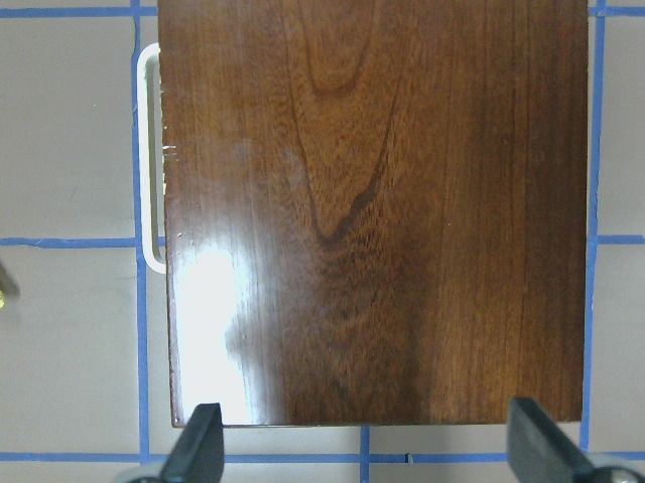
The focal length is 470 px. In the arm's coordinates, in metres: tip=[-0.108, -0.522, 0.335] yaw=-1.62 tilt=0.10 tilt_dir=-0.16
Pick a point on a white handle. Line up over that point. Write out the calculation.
White handle: at (148, 59)
Where the gripper would land: (344, 332)
Gap right in the picture ~ -0.139 m
Gap up in the picture ~ 0.195 m
Picture right, in the arm's axes = (cos(yaw), sin(yaw)) = (cos(-1.62), sin(-1.62)) = (-0.049, -0.999)
Picture up, in the arm's axes = (-sin(yaw), cos(yaw)) = (0.999, -0.049)
Move = gap right * picture right + gap up * picture up = -0.139 * (-0.049, -0.999) + 0.195 * (0.999, -0.049) = (0.202, 0.129) m
Goal = tip + move = (-0.108, -0.522) + (0.202, 0.129) = (0.094, -0.393) m
Distance to move = sqrt(0.202**2 + 0.129**2) = 0.240 m
Lined up before the move (within 0.02 m)? 0.240 >= 0.02, so no
